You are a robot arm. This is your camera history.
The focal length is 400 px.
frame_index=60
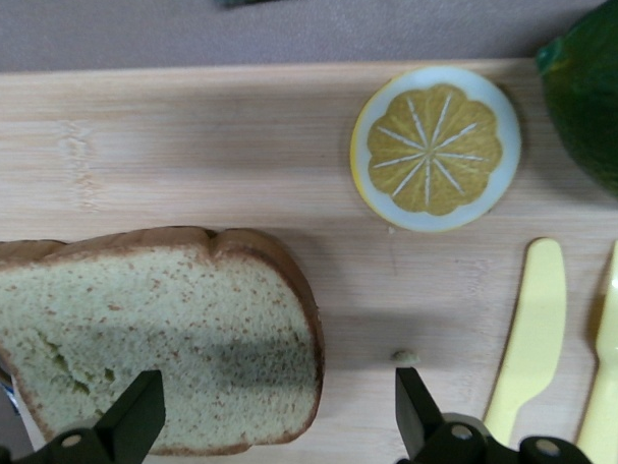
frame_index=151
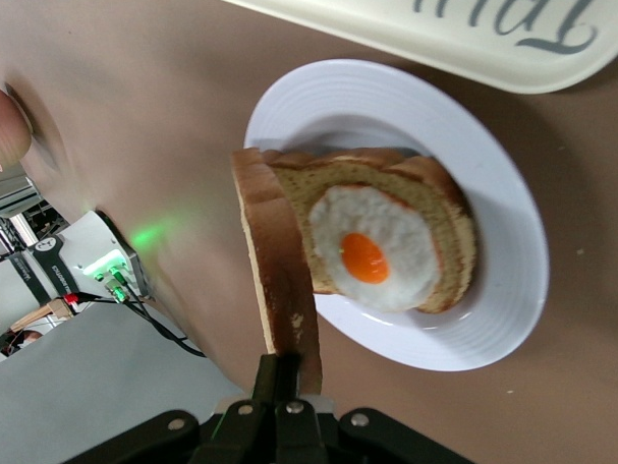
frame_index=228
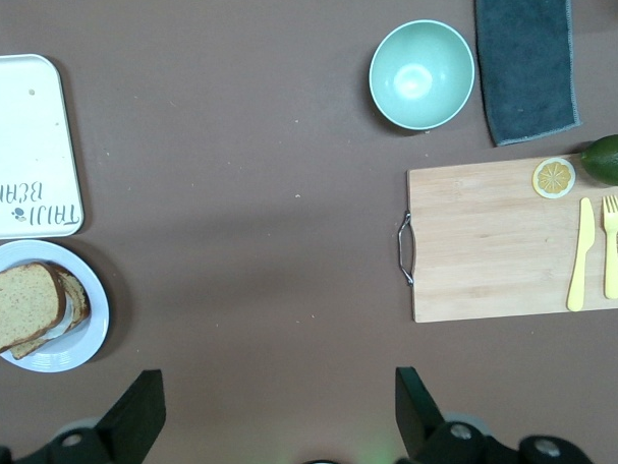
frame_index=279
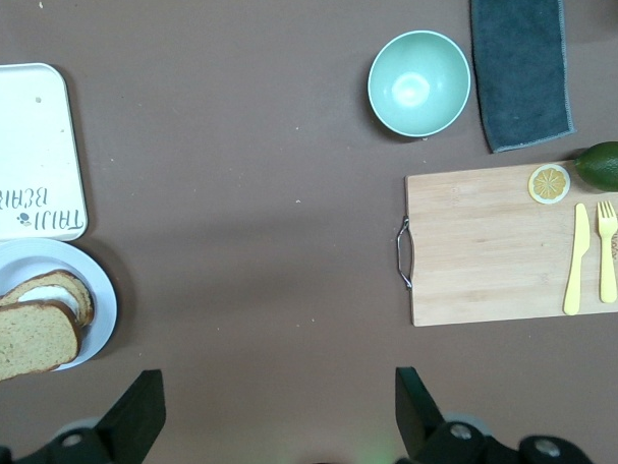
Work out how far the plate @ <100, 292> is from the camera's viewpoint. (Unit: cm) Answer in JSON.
{"value_cm": 60.9}

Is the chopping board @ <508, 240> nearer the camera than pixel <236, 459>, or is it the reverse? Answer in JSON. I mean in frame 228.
{"value": "chopping board @ <508, 240>"}

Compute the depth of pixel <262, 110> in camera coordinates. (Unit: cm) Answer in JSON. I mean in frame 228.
{"value_cm": 56.4}

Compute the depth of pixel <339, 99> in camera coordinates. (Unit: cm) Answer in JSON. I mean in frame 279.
{"value_cm": 56.9}

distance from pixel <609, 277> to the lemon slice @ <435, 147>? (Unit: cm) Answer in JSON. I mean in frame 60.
{"value_cm": 8.8}

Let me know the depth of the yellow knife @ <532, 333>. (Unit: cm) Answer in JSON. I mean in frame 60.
{"value_cm": 16.5}

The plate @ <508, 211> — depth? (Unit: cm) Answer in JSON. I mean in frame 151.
{"value_cm": 18.5}

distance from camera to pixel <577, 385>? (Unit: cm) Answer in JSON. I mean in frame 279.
{"value_cm": 63.9}

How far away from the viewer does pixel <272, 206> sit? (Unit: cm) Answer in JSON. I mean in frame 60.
{"value_cm": 15.5}

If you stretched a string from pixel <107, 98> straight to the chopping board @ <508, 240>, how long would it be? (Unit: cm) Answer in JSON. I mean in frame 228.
{"value_cm": 62.6}

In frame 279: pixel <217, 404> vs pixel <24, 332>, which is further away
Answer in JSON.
{"value": "pixel <217, 404>"}

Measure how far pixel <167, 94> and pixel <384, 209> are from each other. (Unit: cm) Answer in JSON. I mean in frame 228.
{"value_cm": 35.7}

